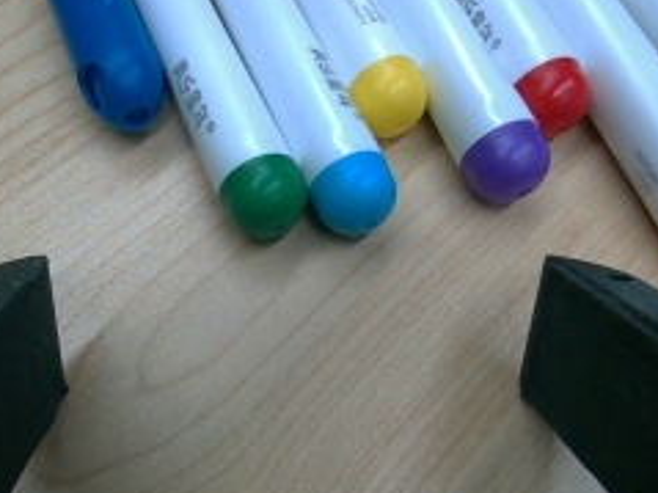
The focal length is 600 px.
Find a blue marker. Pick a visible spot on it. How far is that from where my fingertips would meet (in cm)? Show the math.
Where the fingertips would meet: at (282, 287), depth ≈ 10.8 cm
Blue marker: at (100, 20), depth ≈ 11.5 cm
Ahead = object depth − fingertip depth = 11.5 − 10.8 = 0.7 cm
Right of the fingertips ≈ -3.5 cm
Down from the fingertips ≈ -5.2 cm
Total distance = √(ahead² + right² + down²) = √(0.7² + (-3.5)² + (-5.2)²) = 6.3 cm
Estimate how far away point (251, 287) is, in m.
0.11
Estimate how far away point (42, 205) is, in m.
0.12
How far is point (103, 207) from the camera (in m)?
0.12
